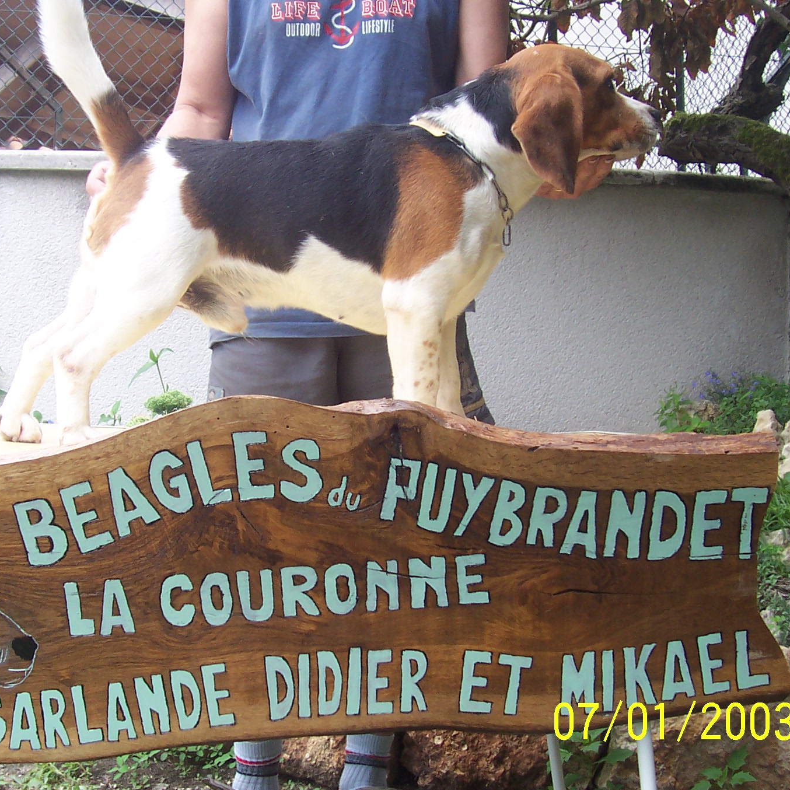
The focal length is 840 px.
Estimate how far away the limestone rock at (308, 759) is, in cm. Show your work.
Edges: (280, 762), (344, 762)
True span ≈ 18.5 cm
Apparent span = 344 − 280 = 64 px
Depth = focal length × true span ÷ apparent span = 840 × 18.5 ÷ 64 = 242.8 cm
